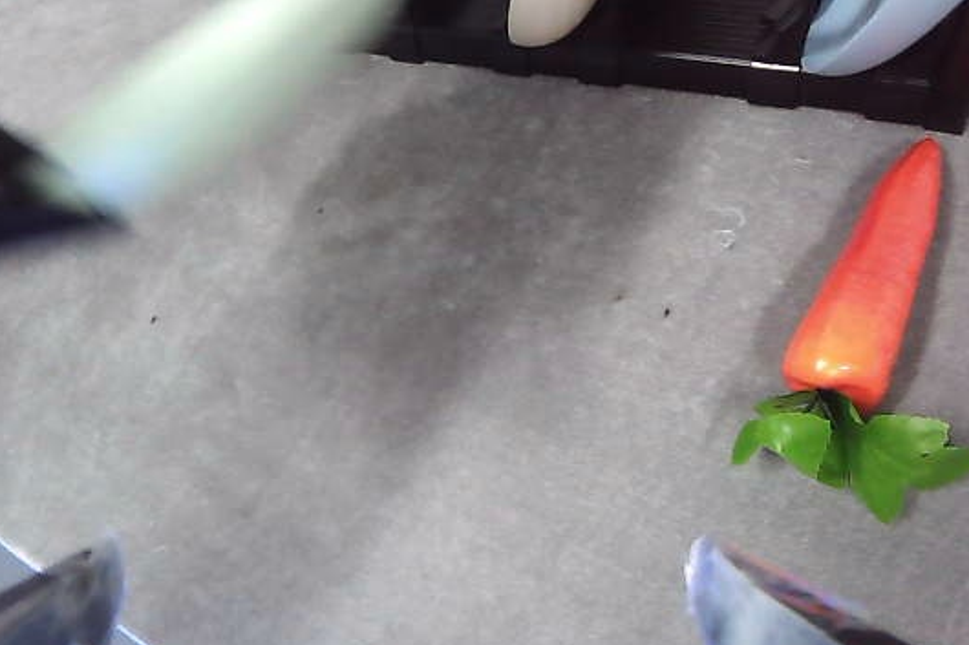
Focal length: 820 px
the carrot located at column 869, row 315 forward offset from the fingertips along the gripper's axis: 7.9 in
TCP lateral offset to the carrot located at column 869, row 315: Right by 7.1 in
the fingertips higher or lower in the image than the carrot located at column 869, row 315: Lower
